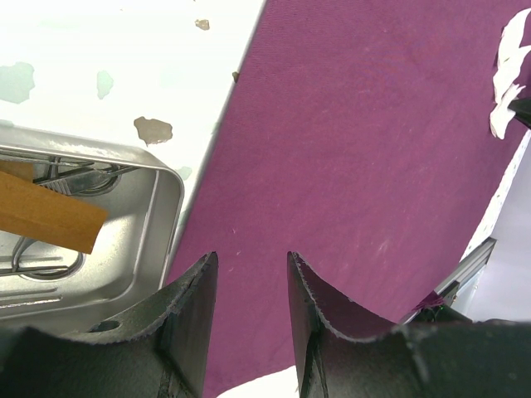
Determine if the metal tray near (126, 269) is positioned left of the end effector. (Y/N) Y.
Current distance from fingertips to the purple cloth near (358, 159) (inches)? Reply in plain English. The purple cloth near (358, 159) lies roughly 6.3 inches from the fingertips.
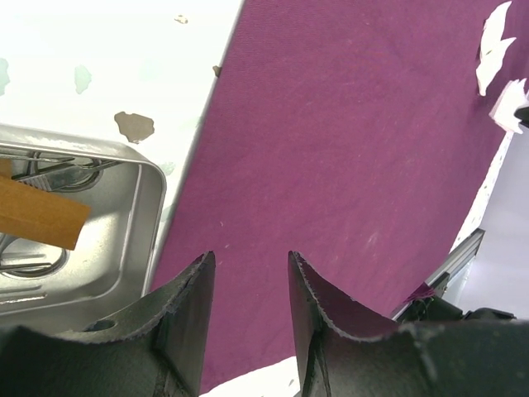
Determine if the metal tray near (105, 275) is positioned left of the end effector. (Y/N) Y.
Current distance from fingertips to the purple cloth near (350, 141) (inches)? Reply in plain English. The purple cloth near (350, 141) lies roughly 6.5 inches from the fingertips.
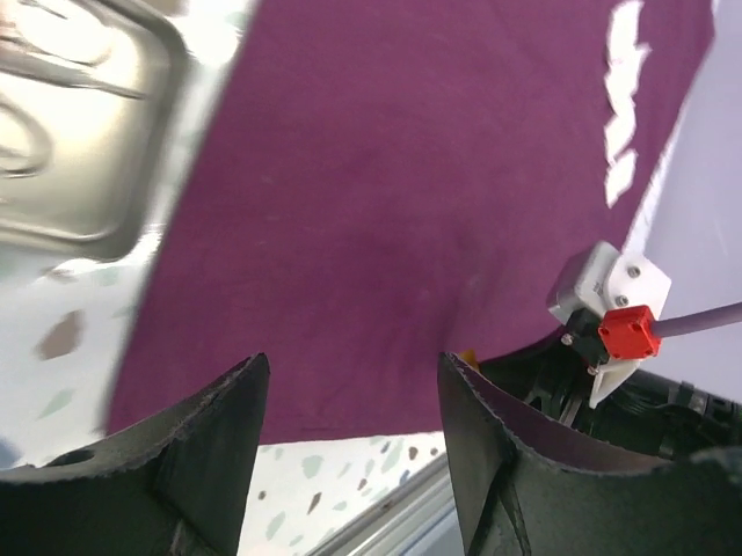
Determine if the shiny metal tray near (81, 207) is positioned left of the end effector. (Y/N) Y.
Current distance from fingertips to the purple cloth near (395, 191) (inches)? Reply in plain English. The purple cloth lies roughly 6.5 inches from the fingertips.
